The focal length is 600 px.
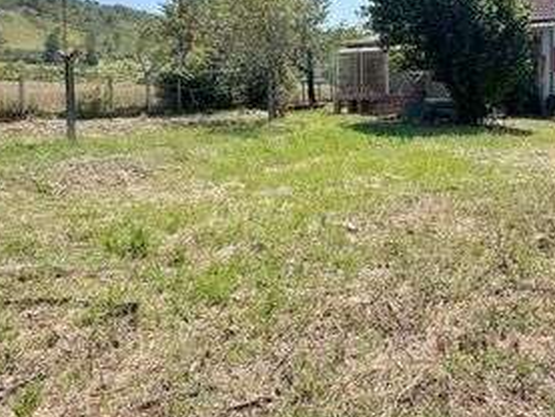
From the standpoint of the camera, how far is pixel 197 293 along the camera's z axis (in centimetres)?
415

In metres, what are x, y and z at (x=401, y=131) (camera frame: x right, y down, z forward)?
(2.95, -1.84, 13.78)

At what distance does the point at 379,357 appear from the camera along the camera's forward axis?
10.6ft

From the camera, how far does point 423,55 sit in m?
15.2

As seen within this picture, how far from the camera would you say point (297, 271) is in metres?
4.49

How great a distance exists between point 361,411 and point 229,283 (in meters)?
1.71

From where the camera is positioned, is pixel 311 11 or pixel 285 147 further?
pixel 311 11

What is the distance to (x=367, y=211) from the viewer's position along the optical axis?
610 cm

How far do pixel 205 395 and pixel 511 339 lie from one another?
165 centimetres

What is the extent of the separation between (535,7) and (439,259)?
17786mm

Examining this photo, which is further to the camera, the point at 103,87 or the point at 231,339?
the point at 103,87

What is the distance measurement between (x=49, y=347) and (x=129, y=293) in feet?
2.50

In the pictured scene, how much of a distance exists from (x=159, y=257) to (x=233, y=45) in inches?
518

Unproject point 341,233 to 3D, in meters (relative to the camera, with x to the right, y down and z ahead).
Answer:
(0.59, 0.20, 5.38)

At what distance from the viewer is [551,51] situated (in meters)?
18.8

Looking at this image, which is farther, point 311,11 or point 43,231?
point 311,11

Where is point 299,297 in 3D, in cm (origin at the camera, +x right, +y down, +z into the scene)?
(16, 55, 403)

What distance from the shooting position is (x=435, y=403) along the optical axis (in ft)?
9.20

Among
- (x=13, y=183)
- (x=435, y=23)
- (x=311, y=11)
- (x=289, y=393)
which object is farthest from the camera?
(x=311, y=11)

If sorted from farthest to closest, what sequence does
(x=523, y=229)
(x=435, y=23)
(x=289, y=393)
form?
(x=435, y=23) → (x=523, y=229) → (x=289, y=393)

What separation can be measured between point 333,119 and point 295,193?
35.3 feet

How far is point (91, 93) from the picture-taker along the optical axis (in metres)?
18.6

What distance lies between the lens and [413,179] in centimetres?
762
